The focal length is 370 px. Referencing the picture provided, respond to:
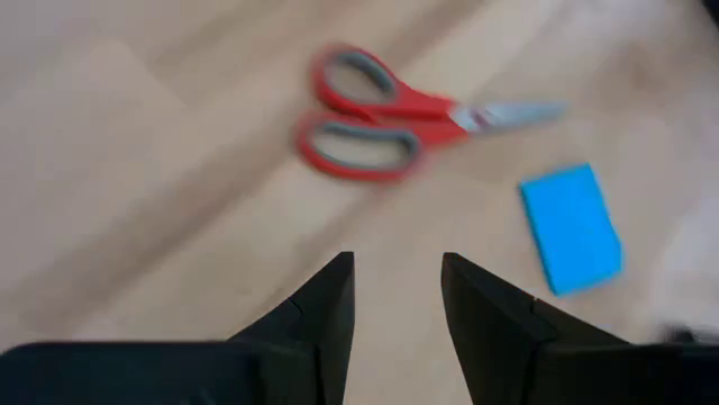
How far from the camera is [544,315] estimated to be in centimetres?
6.6

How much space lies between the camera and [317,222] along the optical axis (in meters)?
0.189

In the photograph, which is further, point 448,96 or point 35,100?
point 448,96

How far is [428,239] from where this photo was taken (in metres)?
0.211

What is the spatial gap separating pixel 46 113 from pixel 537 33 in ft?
1.004

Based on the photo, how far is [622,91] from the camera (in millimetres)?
299

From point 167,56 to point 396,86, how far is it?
4.82 inches

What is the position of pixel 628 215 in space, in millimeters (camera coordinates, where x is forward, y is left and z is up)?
(278, -207, -9)

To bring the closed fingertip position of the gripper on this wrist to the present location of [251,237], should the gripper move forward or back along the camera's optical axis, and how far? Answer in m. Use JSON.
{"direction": "forward", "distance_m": 0.066}

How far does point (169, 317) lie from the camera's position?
6.21 inches

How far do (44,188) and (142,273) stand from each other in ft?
0.171

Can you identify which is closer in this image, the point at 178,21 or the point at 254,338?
the point at 254,338

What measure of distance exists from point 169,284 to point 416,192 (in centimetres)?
13.5

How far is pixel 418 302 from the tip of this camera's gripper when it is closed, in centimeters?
10.2

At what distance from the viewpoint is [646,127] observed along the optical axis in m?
0.303

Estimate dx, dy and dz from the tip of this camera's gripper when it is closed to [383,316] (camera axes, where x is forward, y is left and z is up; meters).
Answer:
(0.085, -0.002, -0.042)

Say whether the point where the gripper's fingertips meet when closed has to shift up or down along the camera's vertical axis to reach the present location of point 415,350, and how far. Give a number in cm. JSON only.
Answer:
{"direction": "down", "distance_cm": 6.1}

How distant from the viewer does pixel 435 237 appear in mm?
213

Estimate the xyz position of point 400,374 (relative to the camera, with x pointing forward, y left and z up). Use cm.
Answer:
(19.2, -2.1, -9.0)

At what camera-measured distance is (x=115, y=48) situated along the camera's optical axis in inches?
6.55

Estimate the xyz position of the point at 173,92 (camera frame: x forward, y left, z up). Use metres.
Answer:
(0.173, 0.090, 0.053)

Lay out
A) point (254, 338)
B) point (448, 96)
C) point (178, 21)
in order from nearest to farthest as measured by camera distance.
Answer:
point (254, 338) < point (178, 21) < point (448, 96)

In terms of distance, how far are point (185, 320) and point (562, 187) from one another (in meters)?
0.243

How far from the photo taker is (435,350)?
20.2cm

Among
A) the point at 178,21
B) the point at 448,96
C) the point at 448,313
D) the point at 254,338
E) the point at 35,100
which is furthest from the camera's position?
the point at 448,96

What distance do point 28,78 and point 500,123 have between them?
253 millimetres

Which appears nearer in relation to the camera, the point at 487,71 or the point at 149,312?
the point at 149,312
